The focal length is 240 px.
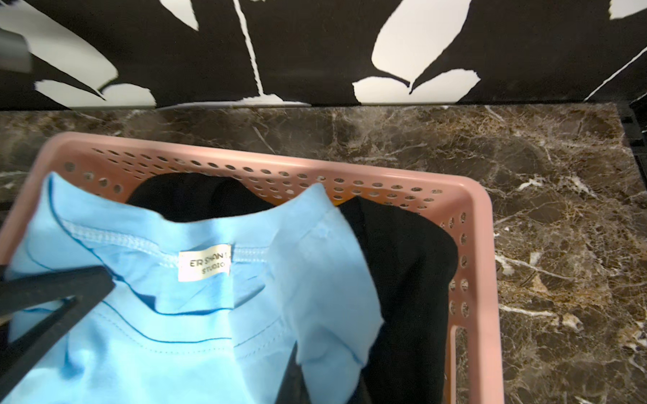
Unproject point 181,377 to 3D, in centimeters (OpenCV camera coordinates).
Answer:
(-8.1, 9.3, 13.3)

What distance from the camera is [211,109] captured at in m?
0.290

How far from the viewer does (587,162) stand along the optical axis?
0.847 feet

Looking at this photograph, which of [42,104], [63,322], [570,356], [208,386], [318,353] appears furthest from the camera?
[42,104]

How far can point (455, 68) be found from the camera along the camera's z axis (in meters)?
0.251

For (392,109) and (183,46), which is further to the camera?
(392,109)

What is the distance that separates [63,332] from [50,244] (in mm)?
46

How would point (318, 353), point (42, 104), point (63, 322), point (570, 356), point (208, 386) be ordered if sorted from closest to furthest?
1. point (318, 353)
2. point (63, 322)
3. point (208, 386)
4. point (570, 356)
5. point (42, 104)

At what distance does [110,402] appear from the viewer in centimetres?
12.7

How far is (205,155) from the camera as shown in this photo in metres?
0.178

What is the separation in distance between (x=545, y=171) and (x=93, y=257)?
38.5cm

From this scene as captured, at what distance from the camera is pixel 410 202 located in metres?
0.193

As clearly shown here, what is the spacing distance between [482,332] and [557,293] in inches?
5.75

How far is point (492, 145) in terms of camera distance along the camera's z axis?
0.267m

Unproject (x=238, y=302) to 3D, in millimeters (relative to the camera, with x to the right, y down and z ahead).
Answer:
(-50, 55, 140)

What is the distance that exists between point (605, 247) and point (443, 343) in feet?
0.688

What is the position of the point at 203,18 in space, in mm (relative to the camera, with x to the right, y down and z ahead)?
(-103, -147, 209)

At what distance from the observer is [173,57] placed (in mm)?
245

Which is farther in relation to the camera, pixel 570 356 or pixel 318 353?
pixel 570 356

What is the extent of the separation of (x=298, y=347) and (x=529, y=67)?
324 millimetres

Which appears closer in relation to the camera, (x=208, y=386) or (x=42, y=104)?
(x=208, y=386)

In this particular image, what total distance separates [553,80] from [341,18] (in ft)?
0.786

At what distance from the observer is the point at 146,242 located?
13.9 cm
